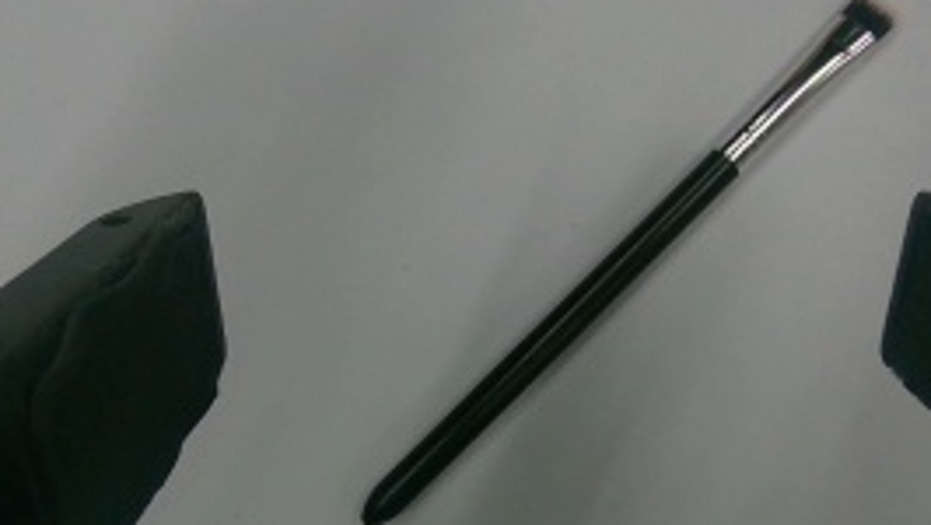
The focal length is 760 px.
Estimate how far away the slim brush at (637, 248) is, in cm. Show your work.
Physical size ≈ 15.5 cm
Edge pixels: (364, 522), (879, 7)
Apparent size = √((879 - 364)² + (522 - 7)²) = 728 px
Distance = focal length × physical size / apparent size = 760 × 15.5 / 728 = 16.2 cm
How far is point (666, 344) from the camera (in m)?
0.159
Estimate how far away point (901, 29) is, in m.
0.163
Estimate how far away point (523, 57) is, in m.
0.166
